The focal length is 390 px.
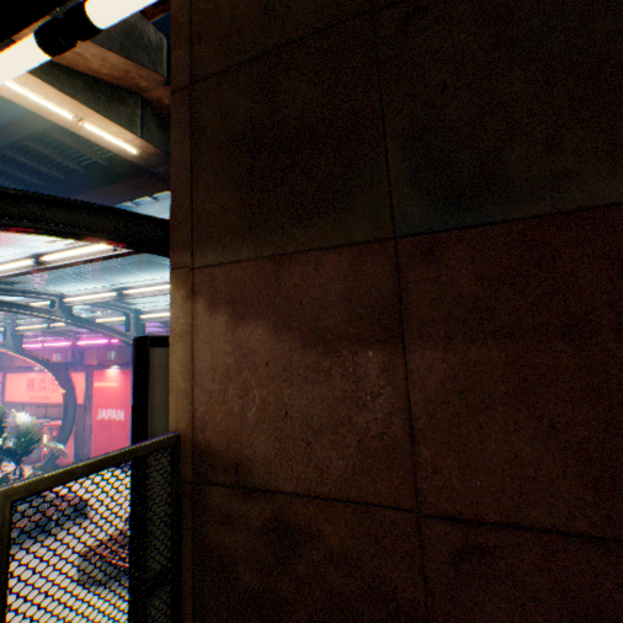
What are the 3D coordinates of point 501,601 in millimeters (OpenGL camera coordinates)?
(889, -1360, -2066)

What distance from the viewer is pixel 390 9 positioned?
240 cm

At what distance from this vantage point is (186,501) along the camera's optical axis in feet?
9.11

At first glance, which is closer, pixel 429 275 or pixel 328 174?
pixel 429 275

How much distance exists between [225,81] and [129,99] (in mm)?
11714

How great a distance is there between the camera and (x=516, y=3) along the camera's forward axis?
7.00 feet

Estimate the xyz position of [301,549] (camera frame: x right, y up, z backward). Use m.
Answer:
(-0.07, -1.39, -2.45)

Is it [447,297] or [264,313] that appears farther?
[264,313]

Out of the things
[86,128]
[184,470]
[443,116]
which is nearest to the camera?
[443,116]

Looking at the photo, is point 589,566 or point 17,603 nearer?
point 589,566

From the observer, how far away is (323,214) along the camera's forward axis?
250cm

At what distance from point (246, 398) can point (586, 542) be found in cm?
185

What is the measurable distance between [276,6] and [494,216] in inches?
87.0

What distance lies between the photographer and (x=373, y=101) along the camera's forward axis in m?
2.41

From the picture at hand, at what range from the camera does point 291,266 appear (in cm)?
257

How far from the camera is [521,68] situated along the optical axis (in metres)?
2.12

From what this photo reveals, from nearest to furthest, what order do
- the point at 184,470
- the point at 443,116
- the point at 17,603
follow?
1. the point at 443,116
2. the point at 184,470
3. the point at 17,603

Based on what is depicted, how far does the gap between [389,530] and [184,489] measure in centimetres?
141

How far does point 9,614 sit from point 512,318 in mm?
11719

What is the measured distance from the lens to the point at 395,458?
2.27 metres

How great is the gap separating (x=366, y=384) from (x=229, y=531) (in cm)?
134

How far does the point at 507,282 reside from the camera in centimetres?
210

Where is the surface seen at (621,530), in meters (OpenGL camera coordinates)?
(1.33, -0.94, -1.91)
